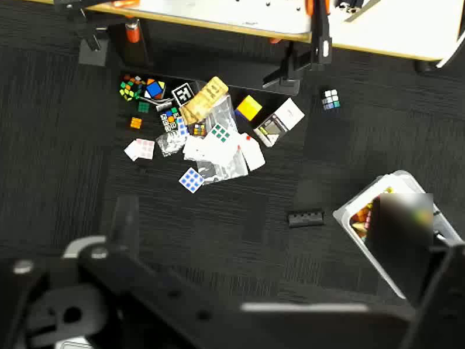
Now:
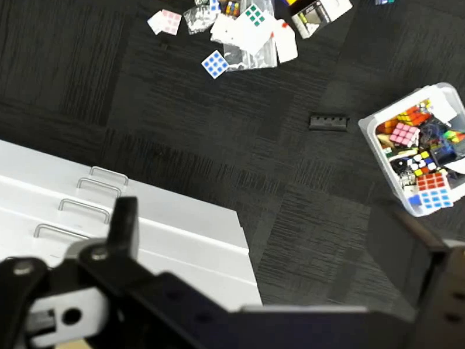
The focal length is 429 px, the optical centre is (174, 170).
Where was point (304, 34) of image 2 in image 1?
[267, 143]
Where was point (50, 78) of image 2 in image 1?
[38, 214]
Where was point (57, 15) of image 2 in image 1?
[40, 157]
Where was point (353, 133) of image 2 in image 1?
[331, 225]
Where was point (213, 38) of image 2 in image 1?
[186, 157]
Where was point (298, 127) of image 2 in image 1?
[279, 227]
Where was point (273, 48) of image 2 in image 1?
[242, 159]
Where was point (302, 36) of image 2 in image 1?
[266, 144]
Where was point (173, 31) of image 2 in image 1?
[149, 156]
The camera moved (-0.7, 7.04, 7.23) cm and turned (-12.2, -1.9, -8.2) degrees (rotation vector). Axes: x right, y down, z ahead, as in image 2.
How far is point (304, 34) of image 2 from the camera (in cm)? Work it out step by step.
Same point in image 1: (267, 143)
Lens distortion: small
Without the rotation = (267, 143) rotated by (12.2, 1.9, 8.2) degrees = (295, 64)
Shift in y = 64 - 34 = 30 px
Pixels from centre = 64 - 170 = -106 px
Depth = (focal length × move down - pixels from centre × move ahead) / shift = (429 × 7.04 - (-106) × 7.23) / 30 = (3020.16 - (-766.38)) / 30 = 3786.54 / 30 = 126.2 cm
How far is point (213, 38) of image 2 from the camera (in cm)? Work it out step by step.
Same point in image 1: (186, 157)
Lens distortion: small
Without the rotation = (186, 157) rotated by (12.2, 1.9, 8.2) degrees = (209, 67)
Shift in y = 67 - 38 = 29 px
Pixels from centre = 67 - 170 = -103 px
Depth = (focal length × move down - pixels from centre × move ahead) / shift = (429 × 7.04 - (-103) × 7.23) / 29 = (3020.16 - (-744.69)) / 29 = 3764.85 / 29 = 129.8 cm
